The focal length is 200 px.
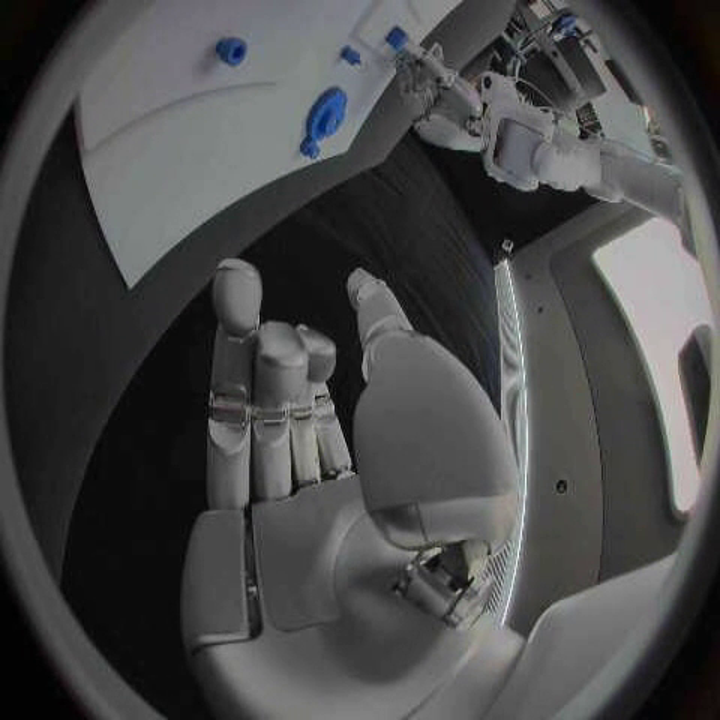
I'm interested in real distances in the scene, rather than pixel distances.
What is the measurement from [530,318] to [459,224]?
3.664ft

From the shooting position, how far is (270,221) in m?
0.300

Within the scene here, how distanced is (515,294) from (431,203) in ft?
4.538

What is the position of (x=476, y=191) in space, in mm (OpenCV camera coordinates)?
(1577, -1738, 1990)

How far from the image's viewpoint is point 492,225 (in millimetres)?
2164

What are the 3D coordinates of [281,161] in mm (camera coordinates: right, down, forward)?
(-87, -190, 189)

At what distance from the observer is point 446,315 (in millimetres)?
1241

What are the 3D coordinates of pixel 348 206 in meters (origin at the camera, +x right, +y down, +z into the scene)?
(-0.027, -0.622, 0.917)

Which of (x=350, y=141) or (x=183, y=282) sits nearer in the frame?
(x=183, y=282)

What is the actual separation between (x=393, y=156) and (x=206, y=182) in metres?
1.805

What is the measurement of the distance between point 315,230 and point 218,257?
2.052 feet

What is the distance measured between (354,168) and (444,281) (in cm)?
109.9

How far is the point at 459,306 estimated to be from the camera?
4.593ft

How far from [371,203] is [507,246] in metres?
2.448

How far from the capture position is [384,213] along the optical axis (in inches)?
42.40

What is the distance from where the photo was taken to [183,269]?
17.5 centimetres

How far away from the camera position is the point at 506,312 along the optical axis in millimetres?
1932

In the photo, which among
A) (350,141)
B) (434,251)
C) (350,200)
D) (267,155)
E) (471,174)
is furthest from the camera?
(471,174)

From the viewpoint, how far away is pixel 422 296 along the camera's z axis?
111.9 cm

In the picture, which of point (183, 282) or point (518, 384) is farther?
point (518, 384)

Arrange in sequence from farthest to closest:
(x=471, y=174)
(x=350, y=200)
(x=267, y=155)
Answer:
(x=471, y=174)
(x=350, y=200)
(x=267, y=155)

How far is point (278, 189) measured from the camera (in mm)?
250

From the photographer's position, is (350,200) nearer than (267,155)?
No
